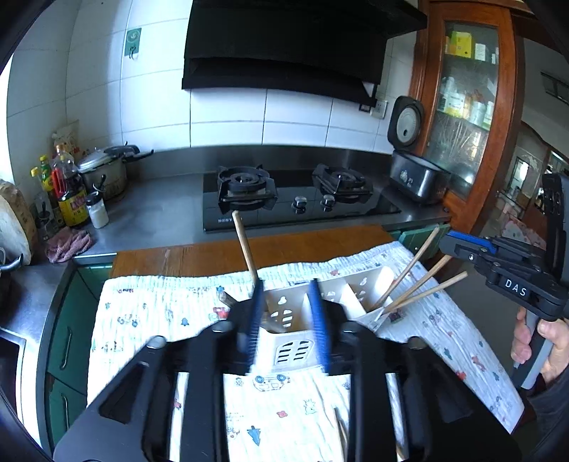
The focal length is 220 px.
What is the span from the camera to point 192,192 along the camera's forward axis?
754 mm

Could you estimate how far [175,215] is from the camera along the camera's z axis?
620mm

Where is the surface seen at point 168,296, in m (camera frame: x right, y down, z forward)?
(-0.231, 0.131, 0.369)

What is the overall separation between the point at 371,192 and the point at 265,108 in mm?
598

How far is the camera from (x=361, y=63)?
29.57 inches

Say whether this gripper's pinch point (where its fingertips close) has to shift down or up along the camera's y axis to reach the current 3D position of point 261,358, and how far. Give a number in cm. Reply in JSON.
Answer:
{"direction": "down", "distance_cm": 14.4}

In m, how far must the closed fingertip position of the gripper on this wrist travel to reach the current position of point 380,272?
0.22

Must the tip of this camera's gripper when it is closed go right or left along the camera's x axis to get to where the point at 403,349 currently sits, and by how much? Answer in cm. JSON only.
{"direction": "right", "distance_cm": 4.2}

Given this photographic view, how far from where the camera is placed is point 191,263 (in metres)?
0.46

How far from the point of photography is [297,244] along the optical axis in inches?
22.10

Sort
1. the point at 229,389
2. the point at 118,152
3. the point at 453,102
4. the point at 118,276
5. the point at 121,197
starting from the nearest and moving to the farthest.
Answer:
the point at 229,389, the point at 118,276, the point at 118,152, the point at 121,197, the point at 453,102

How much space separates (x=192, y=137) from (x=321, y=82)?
614mm

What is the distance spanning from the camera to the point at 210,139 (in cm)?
86.8

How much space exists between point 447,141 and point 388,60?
1.833 ft

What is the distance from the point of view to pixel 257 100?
82.8cm

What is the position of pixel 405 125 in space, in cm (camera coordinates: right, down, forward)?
(61.8, -54.3, 93.4)

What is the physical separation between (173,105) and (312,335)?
951mm

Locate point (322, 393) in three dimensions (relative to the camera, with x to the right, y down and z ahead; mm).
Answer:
(52, 243, 257)

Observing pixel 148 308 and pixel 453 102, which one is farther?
pixel 453 102

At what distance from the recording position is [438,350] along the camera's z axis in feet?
1.00

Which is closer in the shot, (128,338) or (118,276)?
(128,338)

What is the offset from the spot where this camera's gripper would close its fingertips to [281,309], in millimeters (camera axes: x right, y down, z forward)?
(-7, 68, 140)

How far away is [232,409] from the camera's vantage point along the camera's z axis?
0.22 metres

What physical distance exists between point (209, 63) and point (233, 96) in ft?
0.63

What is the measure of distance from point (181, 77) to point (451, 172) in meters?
1.41

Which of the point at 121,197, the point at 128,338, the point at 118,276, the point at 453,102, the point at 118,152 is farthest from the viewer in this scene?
the point at 453,102

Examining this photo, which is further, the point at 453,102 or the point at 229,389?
the point at 453,102
